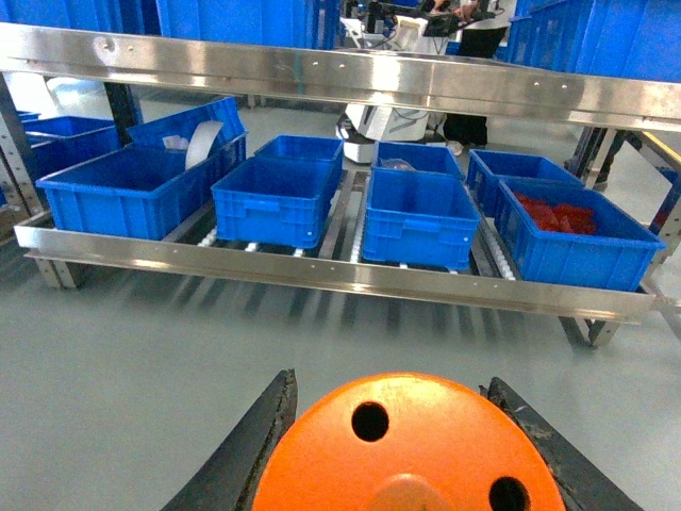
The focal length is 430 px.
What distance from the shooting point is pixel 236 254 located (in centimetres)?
125.8

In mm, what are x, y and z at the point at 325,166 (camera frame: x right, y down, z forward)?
(-81, -379, 1646)

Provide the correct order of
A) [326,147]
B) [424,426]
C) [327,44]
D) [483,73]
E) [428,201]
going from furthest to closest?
[326,147], [428,201], [327,44], [483,73], [424,426]

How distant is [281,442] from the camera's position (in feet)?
0.223

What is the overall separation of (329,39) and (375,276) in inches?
26.72

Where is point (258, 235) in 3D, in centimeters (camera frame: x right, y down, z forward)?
(-27.7, -9.0, 133.8)

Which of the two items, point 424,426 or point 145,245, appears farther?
point 145,245

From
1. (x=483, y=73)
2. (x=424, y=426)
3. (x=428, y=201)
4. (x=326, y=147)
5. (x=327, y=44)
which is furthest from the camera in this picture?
(x=326, y=147)

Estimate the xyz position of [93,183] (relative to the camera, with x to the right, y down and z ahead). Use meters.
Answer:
(-0.862, -0.276, 1.446)

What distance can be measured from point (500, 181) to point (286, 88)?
0.940 meters

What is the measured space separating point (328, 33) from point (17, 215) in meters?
1.186

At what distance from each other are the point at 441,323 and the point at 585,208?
0.686 meters

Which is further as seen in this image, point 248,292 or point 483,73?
point 248,292

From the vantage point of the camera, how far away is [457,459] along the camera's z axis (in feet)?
0.211

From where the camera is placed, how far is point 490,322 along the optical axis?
1628mm

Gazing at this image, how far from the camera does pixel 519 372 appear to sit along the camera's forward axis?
56.48 inches

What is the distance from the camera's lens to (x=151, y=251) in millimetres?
1283

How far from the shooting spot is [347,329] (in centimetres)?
156.0

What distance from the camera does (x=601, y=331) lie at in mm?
1511

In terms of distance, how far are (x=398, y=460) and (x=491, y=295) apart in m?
1.258

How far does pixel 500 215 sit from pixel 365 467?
160.0cm

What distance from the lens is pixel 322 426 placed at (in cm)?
6.8
